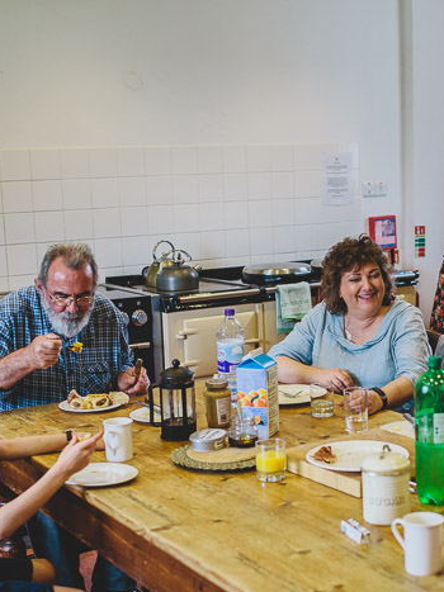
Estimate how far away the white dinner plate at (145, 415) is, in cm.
321.9
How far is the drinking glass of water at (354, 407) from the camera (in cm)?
301.8
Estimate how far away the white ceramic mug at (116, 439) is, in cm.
272.3
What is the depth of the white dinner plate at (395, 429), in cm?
287.3
